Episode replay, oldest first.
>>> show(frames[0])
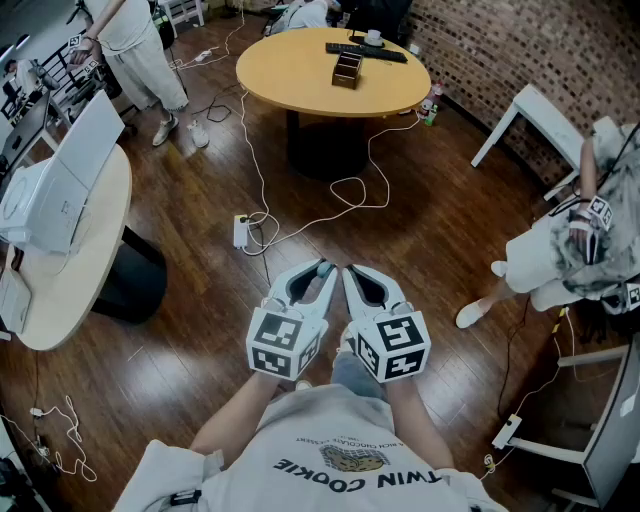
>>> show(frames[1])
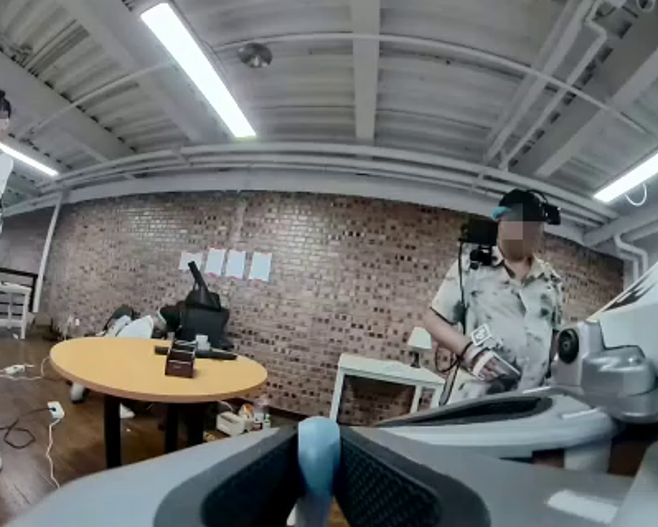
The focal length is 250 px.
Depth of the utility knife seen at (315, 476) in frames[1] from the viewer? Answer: 0.3 ft
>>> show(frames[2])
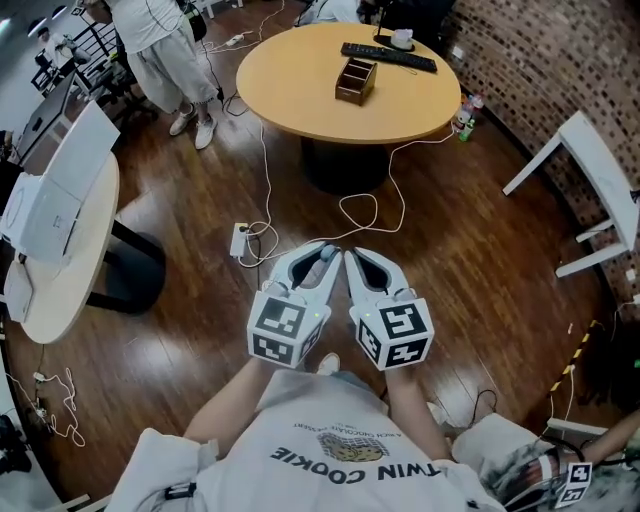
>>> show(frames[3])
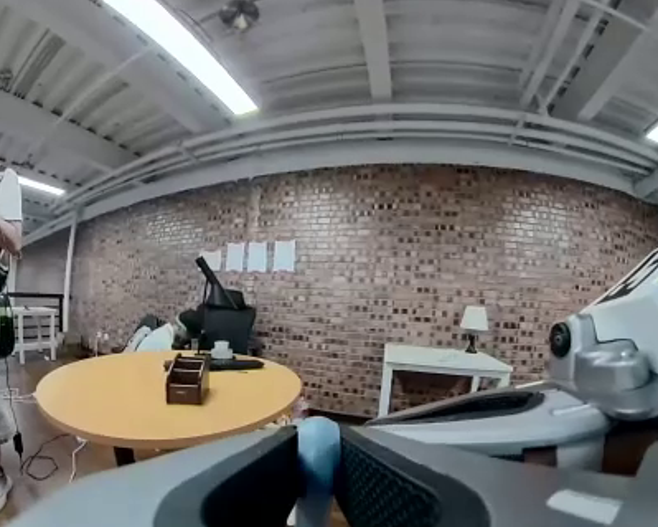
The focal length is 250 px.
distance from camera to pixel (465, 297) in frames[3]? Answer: 6.4 ft
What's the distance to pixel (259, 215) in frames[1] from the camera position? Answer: 9.0 ft
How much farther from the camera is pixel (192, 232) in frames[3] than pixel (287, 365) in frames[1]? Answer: 1.3 ft
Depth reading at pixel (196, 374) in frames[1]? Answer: 2.8 ft
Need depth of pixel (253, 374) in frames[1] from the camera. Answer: 3.4 ft
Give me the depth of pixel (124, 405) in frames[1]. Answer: 5.0 ft
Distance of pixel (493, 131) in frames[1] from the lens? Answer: 6.6 ft
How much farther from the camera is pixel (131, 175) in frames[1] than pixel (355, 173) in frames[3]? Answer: 2.1 ft
